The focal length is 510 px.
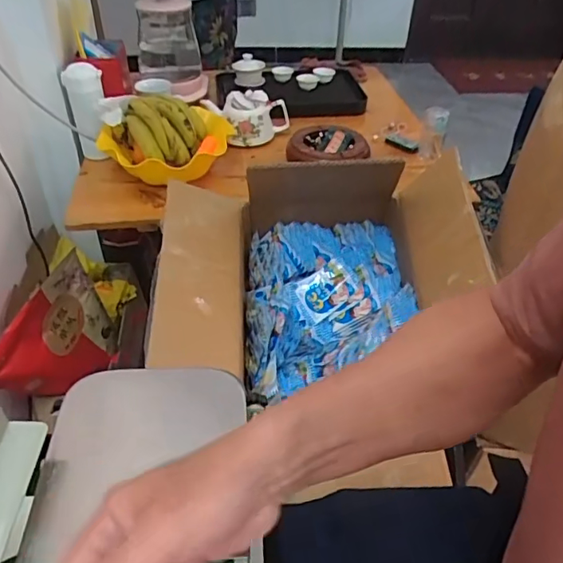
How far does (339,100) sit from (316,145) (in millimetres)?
294

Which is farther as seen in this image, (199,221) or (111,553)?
(199,221)

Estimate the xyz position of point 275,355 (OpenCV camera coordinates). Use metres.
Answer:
(-0.009, 0.116, 0.805)

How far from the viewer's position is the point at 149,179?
0.938m

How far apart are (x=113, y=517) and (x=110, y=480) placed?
16.6 centimetres

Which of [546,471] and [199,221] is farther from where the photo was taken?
[199,221]

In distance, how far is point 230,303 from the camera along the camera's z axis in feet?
2.471

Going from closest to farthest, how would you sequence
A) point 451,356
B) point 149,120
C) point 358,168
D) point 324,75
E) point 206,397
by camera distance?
point 451,356
point 206,397
point 358,168
point 149,120
point 324,75

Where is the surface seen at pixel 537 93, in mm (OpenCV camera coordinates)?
(757, -556, 1513)

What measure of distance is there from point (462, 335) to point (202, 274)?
17.83 inches

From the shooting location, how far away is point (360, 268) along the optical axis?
3.013ft

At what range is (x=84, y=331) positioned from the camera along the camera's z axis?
3.165 ft

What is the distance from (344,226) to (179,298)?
371mm

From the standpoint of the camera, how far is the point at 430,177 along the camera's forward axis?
0.807 metres

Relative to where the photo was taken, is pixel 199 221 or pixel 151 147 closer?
pixel 199 221

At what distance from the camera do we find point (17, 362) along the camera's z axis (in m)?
0.799

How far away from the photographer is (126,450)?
439mm

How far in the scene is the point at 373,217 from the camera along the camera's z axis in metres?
0.924

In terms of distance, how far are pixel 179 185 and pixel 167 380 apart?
1.461 ft

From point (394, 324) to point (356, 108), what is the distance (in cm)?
70.8

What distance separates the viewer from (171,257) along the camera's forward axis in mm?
723

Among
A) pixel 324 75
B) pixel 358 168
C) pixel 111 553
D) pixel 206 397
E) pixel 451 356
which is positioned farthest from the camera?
pixel 324 75

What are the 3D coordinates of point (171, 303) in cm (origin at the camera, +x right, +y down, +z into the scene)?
(-14.7, 2.9, 68.5)
